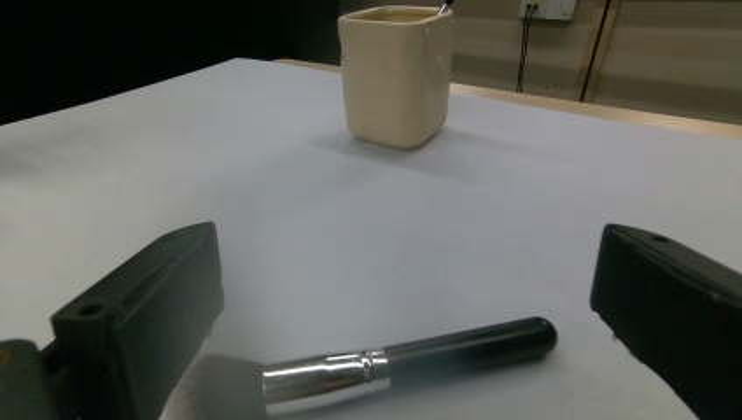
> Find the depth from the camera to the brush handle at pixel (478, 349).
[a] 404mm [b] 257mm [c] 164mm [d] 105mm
[c] 164mm
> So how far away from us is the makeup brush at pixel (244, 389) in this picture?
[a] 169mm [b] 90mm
[a] 169mm
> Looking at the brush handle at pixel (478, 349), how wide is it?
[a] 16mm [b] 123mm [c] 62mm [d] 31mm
[a] 16mm
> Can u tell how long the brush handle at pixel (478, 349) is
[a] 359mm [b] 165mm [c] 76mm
[c] 76mm
